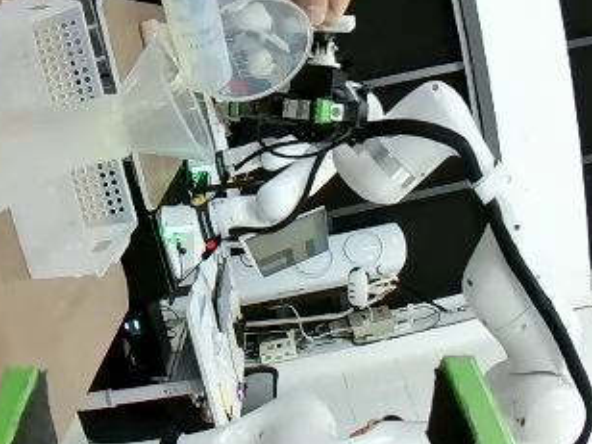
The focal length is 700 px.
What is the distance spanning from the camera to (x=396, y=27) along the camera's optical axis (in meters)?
4.334

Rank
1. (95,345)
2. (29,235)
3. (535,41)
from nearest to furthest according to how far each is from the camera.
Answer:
(29,235) < (95,345) < (535,41)

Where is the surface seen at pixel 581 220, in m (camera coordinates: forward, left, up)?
(4.750, -2.066, -0.003)

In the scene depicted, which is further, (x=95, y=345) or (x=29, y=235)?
(x=95, y=345)

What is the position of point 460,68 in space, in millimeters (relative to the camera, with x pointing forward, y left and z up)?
(4460, -1101, 1009)

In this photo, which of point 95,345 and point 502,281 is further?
point 95,345

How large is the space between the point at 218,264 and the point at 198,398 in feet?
1.574

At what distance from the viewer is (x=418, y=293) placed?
16.967 ft

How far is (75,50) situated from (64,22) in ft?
0.137

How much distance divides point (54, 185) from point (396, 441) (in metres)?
0.529

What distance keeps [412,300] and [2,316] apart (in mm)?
4768

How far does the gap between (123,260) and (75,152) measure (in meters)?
1.536

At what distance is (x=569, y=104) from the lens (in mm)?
4442

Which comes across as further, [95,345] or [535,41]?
[535,41]

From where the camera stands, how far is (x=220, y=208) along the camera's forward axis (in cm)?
208.0

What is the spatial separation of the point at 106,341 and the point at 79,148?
45.6cm

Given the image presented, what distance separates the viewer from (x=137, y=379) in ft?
9.072

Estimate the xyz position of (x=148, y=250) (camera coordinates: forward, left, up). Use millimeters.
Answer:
(1940, 415, -84)

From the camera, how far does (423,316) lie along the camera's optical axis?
5.169 m

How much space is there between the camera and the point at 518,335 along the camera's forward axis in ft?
2.346

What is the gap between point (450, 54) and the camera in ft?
14.533

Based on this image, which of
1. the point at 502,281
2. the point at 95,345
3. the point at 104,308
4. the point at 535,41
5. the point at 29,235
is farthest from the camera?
the point at 535,41

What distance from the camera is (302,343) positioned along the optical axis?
5.258 metres
